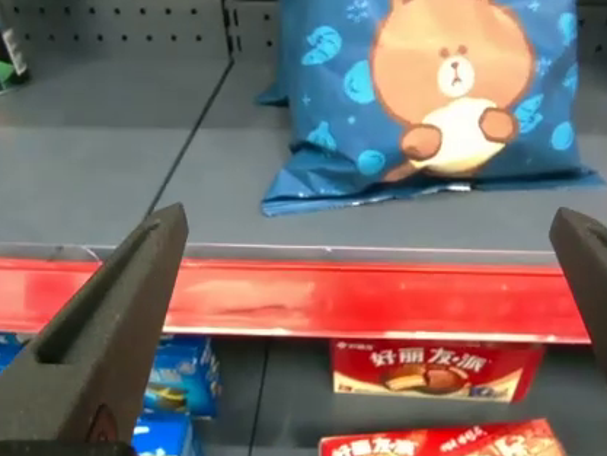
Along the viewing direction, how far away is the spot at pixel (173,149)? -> about 337 mm
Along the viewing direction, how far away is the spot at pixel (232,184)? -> about 300 mm
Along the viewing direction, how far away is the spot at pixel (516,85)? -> about 251 mm
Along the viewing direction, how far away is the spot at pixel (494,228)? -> about 260 mm
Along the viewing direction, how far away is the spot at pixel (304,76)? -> about 254 mm
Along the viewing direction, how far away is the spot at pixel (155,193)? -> about 297 mm
